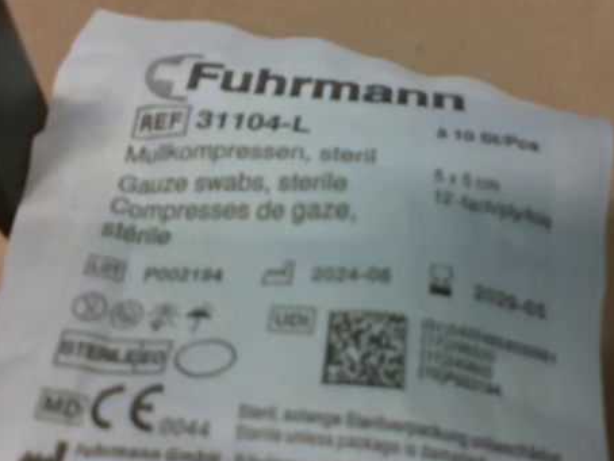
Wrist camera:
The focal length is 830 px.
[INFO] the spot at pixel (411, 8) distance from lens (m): 0.15
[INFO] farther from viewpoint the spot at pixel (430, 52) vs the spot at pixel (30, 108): spot at pixel (430, 52)
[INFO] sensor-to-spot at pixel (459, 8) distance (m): 0.15
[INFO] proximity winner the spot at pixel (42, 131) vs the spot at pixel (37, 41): spot at pixel (42, 131)
